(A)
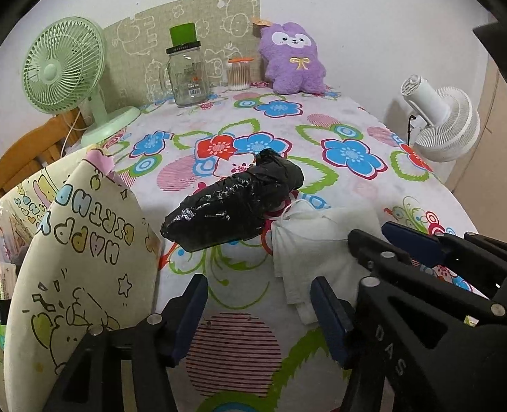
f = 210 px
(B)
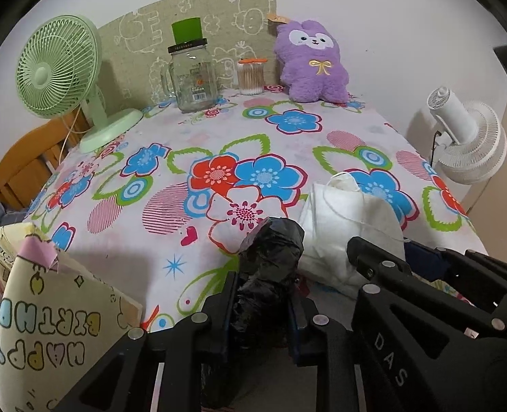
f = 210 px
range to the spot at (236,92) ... 429 millimeters.
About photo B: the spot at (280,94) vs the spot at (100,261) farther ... The spot at (280,94).
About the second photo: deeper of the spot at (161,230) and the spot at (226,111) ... The spot at (226,111).
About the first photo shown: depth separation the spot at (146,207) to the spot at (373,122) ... 112 millimeters.
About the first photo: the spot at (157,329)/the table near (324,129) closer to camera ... The spot at (157,329).
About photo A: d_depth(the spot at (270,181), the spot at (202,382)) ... 51 millimeters.
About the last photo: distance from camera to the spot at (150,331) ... 110 millimeters.
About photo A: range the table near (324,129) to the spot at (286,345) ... 275 millimeters.
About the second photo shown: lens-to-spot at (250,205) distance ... 181 millimeters.
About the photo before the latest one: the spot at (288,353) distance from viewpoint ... 99 millimeters.
